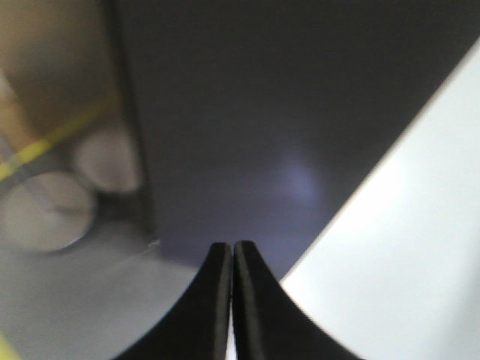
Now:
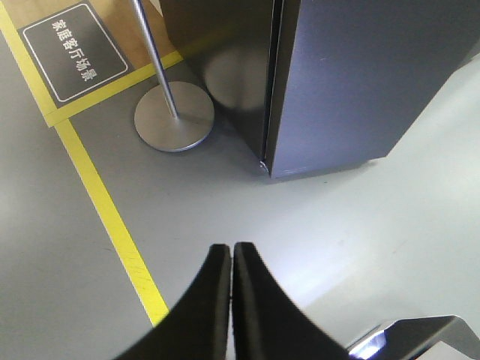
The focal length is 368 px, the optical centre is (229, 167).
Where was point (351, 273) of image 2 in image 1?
hidden
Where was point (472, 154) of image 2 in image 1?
hidden
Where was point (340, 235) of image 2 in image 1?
hidden
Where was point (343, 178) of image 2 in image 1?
hidden
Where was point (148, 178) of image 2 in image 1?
[26, 289]
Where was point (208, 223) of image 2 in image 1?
[106, 323]
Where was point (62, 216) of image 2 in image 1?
out of view
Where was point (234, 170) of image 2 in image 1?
[125, 257]
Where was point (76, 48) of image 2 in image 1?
out of view
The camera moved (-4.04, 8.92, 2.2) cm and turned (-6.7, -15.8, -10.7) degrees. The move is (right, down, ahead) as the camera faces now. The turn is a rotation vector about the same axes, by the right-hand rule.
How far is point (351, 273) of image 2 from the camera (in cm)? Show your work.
Match in image 1: hidden, so can't triangulate
Estimated depth ≈ 102.0 cm
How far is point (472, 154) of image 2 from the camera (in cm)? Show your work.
Match in image 1: hidden, so can't triangulate
Estimated depth ≈ 115.8 cm
